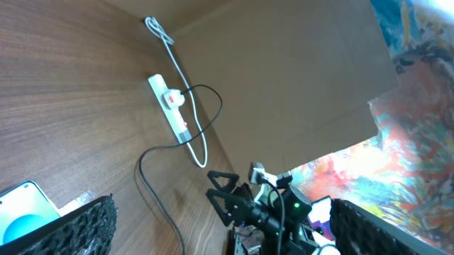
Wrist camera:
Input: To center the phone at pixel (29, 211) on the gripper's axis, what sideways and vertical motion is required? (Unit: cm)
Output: Left by 19.4 cm, down by 10.0 cm
